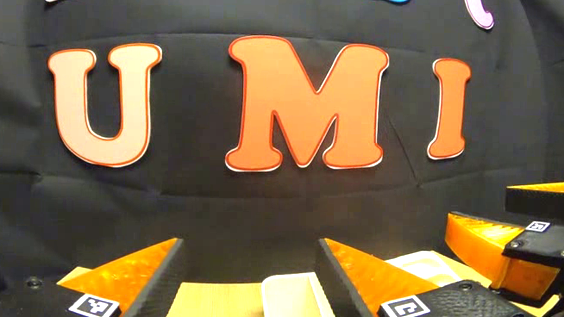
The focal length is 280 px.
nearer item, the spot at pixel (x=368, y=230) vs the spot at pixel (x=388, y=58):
spot at pixel (x=388, y=58)
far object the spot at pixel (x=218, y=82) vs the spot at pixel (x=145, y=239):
spot at pixel (x=145, y=239)
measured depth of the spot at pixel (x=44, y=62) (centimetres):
43.2
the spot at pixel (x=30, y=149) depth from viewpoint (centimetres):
47.9
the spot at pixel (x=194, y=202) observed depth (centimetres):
58.4
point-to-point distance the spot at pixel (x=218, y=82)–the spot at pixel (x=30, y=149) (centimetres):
52.8
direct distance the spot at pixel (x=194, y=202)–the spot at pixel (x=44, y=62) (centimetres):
53.0
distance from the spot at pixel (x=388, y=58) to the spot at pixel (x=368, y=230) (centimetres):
47.8
